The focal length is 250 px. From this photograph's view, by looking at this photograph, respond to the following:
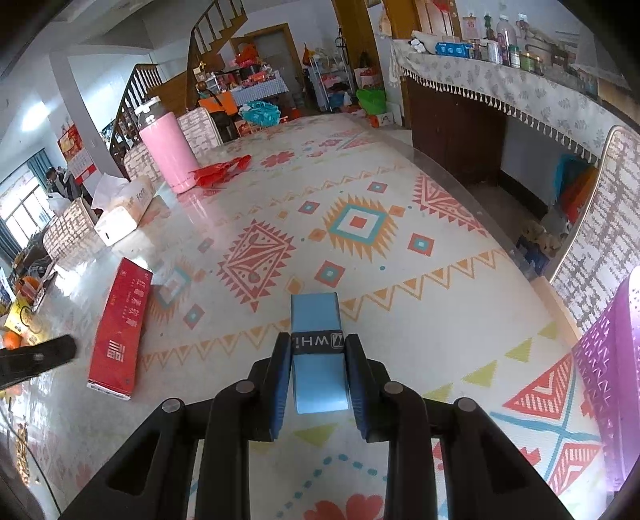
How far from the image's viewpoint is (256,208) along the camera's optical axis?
25.8cm

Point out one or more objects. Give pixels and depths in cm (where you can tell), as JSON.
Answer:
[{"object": "small light-blue box", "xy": [318, 352], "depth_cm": 10.9}, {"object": "purple perforated basket", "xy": [612, 360]}, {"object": "red box", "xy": [120, 324], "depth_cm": 15.2}]

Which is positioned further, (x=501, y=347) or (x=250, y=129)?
(x=250, y=129)

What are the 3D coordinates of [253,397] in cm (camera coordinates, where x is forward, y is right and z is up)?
(7.1, -2.1, -3.9)

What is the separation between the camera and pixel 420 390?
0.357 ft

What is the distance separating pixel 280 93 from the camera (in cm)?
214.9

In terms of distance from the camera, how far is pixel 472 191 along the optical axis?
131.8cm

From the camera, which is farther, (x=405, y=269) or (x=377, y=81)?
(x=377, y=81)

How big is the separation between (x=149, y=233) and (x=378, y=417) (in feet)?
1.28

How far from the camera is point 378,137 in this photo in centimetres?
32.0

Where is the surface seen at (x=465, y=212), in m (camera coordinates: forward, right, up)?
(0.180, 0.130, 0.055)

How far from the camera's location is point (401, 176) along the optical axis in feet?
0.77

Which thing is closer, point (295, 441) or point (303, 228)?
point (295, 441)

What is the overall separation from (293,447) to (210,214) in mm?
272

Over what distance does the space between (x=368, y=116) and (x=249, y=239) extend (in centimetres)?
289.2

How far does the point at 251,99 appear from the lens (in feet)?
6.91

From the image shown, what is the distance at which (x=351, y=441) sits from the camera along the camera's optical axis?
101mm

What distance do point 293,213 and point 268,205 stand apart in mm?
41
